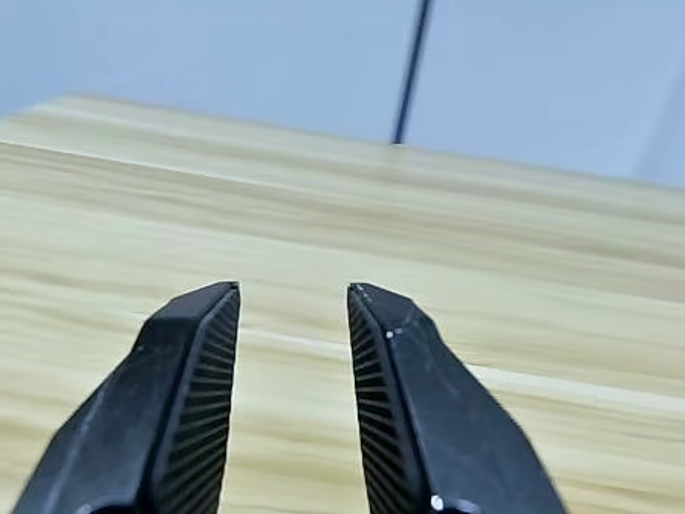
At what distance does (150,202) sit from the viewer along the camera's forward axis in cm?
41.1

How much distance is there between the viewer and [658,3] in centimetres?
93.1

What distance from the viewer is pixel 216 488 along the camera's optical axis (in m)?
0.07

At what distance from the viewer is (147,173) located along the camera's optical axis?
0.47m

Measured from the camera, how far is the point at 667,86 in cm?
97.4

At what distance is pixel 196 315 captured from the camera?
2.92 inches

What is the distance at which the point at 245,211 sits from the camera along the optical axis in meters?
0.43

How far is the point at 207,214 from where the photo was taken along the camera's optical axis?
40.8 centimetres

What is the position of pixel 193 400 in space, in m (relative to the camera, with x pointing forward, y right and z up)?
(0.062, -0.021, -0.020)

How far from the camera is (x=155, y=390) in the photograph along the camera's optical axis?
0.194 feet
